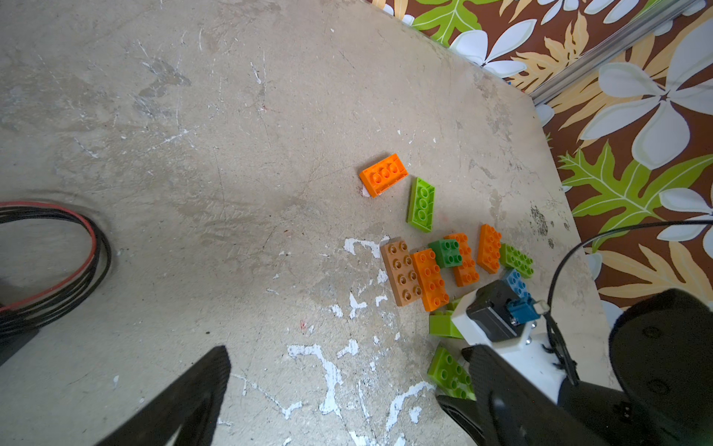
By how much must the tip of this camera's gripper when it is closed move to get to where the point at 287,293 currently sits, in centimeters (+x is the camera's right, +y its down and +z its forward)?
(-5.9, 1.2, 12.8)

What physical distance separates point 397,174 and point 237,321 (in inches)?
9.16

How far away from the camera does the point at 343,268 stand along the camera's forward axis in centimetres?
25.6

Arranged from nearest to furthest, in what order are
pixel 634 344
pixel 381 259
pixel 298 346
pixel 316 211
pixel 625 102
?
1. pixel 634 344
2. pixel 298 346
3. pixel 316 211
4. pixel 381 259
5. pixel 625 102

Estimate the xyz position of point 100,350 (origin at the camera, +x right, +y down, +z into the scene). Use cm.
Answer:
(-16.2, 7.9, 15.9)

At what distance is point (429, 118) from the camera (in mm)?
407

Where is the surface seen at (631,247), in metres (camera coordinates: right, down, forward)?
(0.591, 0.057, 0.529)

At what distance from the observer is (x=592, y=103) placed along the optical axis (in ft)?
1.992

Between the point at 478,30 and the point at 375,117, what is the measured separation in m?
0.380

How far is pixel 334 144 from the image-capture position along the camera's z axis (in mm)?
296

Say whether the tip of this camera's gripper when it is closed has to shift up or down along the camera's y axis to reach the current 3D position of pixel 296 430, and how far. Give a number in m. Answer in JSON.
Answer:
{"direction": "down", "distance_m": 0.106}

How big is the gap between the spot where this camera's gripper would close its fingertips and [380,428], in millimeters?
186

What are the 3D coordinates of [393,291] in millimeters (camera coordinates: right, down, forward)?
(44, 76, 276)

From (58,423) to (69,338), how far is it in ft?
0.141

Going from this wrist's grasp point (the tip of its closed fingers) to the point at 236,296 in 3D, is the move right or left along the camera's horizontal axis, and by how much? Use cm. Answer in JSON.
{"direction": "left", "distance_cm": 9.5}

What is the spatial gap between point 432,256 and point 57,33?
39.2cm

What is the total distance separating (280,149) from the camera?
0.261 metres

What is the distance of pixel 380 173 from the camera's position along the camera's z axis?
0.304 m

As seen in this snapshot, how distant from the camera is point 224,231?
0.213 metres

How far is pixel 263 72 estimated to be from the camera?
0.915 feet

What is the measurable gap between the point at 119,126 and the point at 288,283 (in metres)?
0.180

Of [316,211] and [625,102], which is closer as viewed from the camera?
[316,211]

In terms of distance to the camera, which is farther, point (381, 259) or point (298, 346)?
point (381, 259)

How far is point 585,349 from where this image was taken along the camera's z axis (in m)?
0.432

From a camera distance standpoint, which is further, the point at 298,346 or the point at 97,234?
the point at 298,346

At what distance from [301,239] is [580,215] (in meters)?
0.708

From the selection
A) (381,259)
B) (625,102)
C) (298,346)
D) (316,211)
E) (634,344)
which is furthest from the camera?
(625,102)
